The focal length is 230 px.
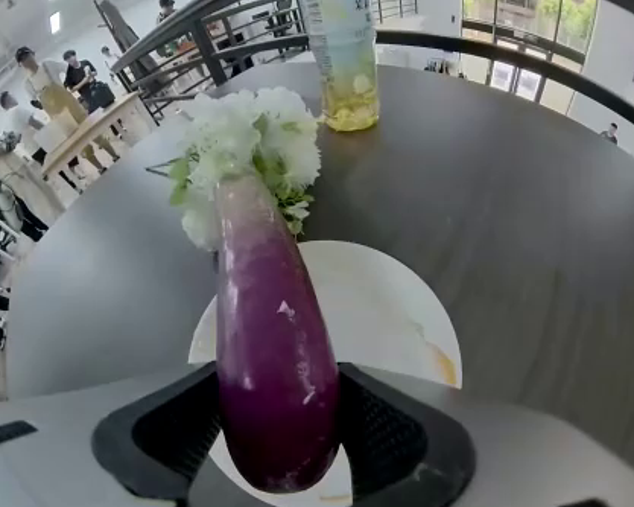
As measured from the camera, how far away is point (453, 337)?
0.376ft

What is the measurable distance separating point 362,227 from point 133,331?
20.7 centimetres

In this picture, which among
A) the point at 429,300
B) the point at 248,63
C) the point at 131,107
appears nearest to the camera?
the point at 429,300

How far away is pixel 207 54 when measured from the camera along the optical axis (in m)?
0.655

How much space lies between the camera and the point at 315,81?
36.5cm

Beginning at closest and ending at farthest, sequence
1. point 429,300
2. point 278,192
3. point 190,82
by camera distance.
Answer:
1. point 429,300
2. point 278,192
3. point 190,82

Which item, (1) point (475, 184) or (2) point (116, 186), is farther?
(2) point (116, 186)

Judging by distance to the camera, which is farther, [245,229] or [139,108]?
[139,108]

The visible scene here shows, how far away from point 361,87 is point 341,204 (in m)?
0.134

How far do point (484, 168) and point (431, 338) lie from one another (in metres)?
0.177

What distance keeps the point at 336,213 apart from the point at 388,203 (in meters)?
0.043

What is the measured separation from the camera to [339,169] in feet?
0.708

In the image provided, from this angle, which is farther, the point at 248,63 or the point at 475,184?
the point at 248,63

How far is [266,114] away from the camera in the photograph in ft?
0.523

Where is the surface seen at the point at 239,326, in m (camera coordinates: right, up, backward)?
(-0.032, -0.031, -0.090)

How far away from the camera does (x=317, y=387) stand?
8.1cm

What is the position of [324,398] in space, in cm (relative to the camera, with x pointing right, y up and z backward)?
(0.4, -5.6, -8.2)

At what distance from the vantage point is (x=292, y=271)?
104 mm

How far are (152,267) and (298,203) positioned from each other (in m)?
0.150

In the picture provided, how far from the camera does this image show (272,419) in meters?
0.073

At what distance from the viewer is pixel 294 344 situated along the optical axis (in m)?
0.086

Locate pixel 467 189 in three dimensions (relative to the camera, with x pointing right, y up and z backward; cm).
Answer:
(13.1, 5.5, -18.4)

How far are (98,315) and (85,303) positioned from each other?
35 mm
